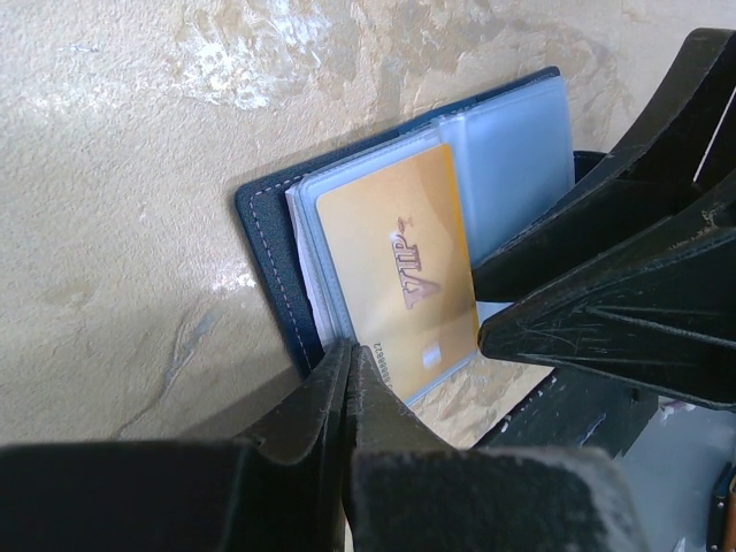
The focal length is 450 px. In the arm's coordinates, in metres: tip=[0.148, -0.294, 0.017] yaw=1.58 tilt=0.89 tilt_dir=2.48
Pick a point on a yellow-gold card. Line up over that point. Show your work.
Yellow-gold card: pixel (392, 223)
Going straight down, the gripper lands at: (339, 348)
Error right in the picture ~ 0.013 m
Error up in the picture ~ 0.042 m
Picture right, in the arm's axes = (cos(yaw), sin(yaw)) = (cos(1.58), sin(1.58)) = (-0.009, 1.000)
Picture up, in the arm's axes = (-sin(yaw), cos(yaw)) = (-1.000, -0.009)
Move = error right * picture right + error up * picture up = 0.013 * (-0.009, 1.000) + 0.042 * (-1.000, -0.009) = (-0.042, 0.013) m
New position = tip + move = (0.148, -0.294) + (-0.042, 0.013) = (0.106, -0.281) m
Distance to move = sqrt((-0.042)**2 + 0.013**2) = 0.044 m
Lined up already (within 0.02 m)? 0.044 >= 0.02, so no
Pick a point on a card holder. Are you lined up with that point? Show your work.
Card holder: pixel (261, 206)
Going straight down, the gripper lands at: (339, 348)
Error right in the picture ~ -0.029 m
Error up in the picture ~ 0.048 m
Picture right, in the arm's axes = (cos(yaw), sin(yaw)) = (cos(1.58), sin(1.58)) = (-0.009, 1.000)
Picture up, in the arm's axes = (-sin(yaw), cos(yaw)) = (-1.000, -0.009)
Move = error right * picture right + error up * picture up = -0.029 * (-0.009, 1.000) + 0.048 * (-1.000, -0.009) = (-0.048, -0.029) m
New position = tip + move = (0.148, -0.294) + (-0.048, -0.029) = (0.100, -0.323) m
Distance to move = sqrt((-0.048)**2 + (-0.029)**2) = 0.056 m
Lined up (within 0.02 m)? 0.056 >= 0.02, so no
